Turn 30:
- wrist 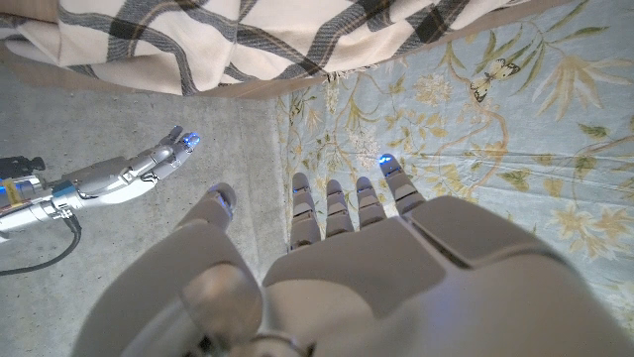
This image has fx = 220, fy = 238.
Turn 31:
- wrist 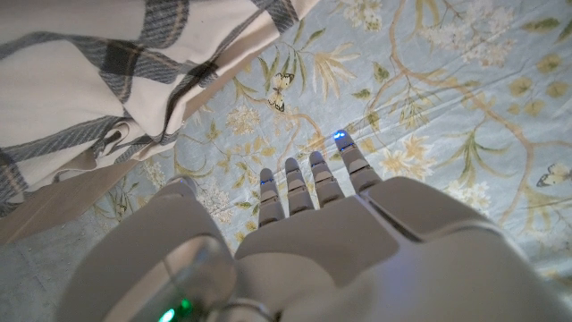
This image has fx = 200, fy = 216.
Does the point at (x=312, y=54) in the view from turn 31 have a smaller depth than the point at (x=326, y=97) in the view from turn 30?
yes
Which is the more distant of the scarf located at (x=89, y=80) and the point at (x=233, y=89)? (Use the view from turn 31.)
the point at (x=233, y=89)
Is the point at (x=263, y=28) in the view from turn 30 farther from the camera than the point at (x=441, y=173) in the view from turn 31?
no
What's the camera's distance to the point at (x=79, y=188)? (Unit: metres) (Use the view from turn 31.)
0.53 m
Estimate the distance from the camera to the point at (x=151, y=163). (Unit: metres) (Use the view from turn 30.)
0.35 m
